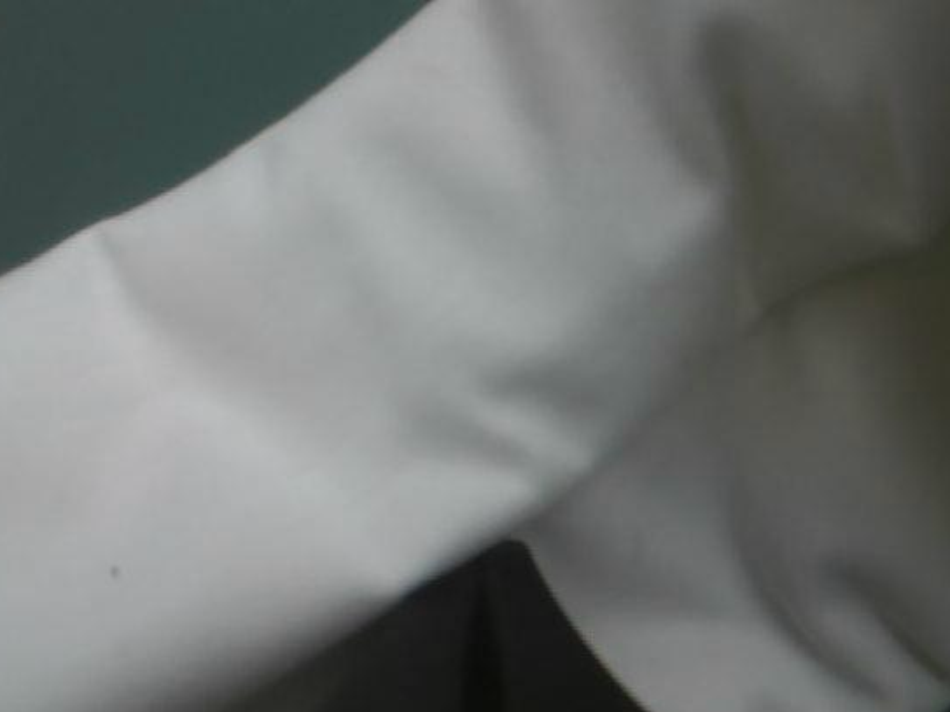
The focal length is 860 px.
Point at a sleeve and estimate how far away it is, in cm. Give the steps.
Position in the image: (298, 380)
Edges: (287, 119), (529, 512)
Apparent size = √((529 − 287)² + (512 − 119)²) = 462 px
True size ≈ 7.4 cm
Distance = focal length × true size ÷ apparent size = 860 × 7.4 ÷ 462 = 13.8 cm
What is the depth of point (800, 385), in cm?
15.3
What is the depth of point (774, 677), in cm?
13.9
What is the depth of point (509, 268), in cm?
13.7
